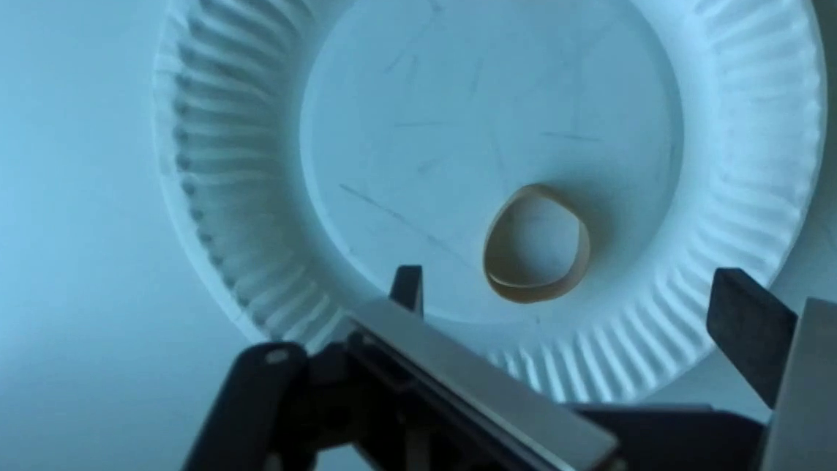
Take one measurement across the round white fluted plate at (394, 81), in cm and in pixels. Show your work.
Actual size ≈ 24.1 cm
Edge pixels: (163, 172), (817, 172)
Apparent size = 817 - 163 = 654 px
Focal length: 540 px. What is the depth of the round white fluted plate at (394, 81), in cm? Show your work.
Depth = focal length × actual size / apparent size = 540 × 24.1 / 654 = 19.9 cm
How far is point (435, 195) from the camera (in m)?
0.207
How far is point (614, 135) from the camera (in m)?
0.200
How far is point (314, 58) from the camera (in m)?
0.190
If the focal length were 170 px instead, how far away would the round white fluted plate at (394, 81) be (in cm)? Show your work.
Depth = focal length × actual size / apparent size = 170 × 24.1 / 654 = 6.3 cm
